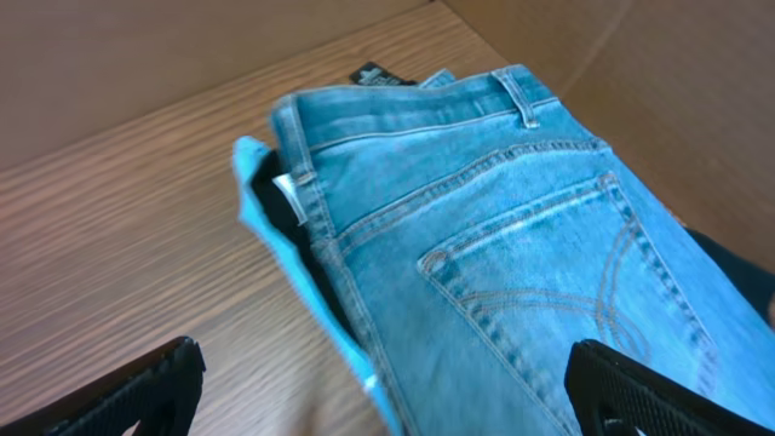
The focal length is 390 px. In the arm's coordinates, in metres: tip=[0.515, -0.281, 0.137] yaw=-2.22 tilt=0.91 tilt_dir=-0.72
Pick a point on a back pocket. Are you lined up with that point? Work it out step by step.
Back pocket: at (552, 276)
Spot straight below the gripper: (360, 393)
Gap right in the picture ≈ 0.100 m
Gap up in the picture ≈ 0.057 m
Picture right, in the arm's axes = (cos(yaw), sin(yaw)) = (cos(-2.22), sin(-2.22)) = (-0.605, -0.797)
Picture up, in the arm's axes = (-sin(yaw), cos(yaw)) = (0.797, -0.605)
Move = gap right · picture right + gap up · picture up = 0.100 · (-0.605, -0.797) + 0.057 · (0.797, -0.605) = (-0.015, -0.114) m
New position = tip + move = (0.515, -0.281) + (-0.015, -0.114) = (0.500, -0.395) m
Length of the move = √((-0.015)² + (-0.114)²) = 0.115 m
Lined up (within 0.02 m)? 0.115 ≥ 0.02, so no
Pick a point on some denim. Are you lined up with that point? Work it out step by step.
Denim: at (501, 248)
Spot straight below the gripper: (360, 393)
Gap right in the picture ≈ 0.074 m
Gap up in the picture ≈ 0.073 m
Picture right, in the arm's axes = (cos(yaw), sin(yaw)) = (cos(-2.22), sin(-2.22)) = (-0.605, -0.797)
Picture up, in the arm's axes = (-sin(yaw), cos(yaw)) = (0.797, -0.605)
Move = gap right · picture right + gap up · picture up = 0.074 · (-0.605, -0.797) + 0.073 · (0.797, -0.605) = (0.013, -0.103) m
New position = tip + move = (0.515, -0.281) + (0.013, -0.103) = (0.528, -0.384) m
Length of the move = √(0.013² + (-0.103)²) = 0.104 m
Lined up (within 0.02 m)? 0.104 ≥ 0.02, so no
